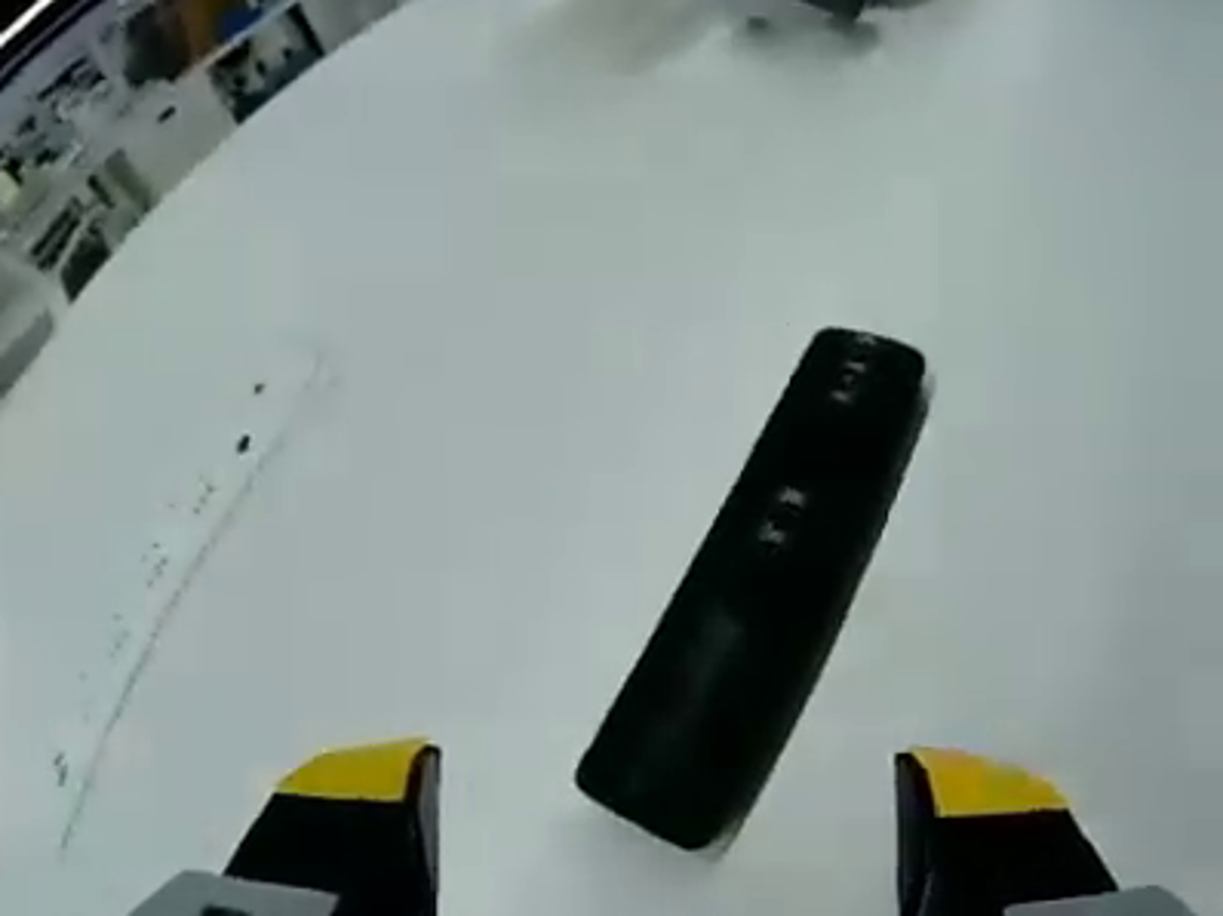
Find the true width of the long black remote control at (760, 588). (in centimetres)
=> That'd be about 4.3cm.
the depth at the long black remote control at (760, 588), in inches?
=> Close to 6.4in.
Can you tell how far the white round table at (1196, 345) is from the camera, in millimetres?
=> Estimated at 177mm.
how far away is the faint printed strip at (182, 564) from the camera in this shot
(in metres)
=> Approximately 0.230m.
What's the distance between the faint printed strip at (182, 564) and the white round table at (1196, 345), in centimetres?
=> It comes to 42.6cm.
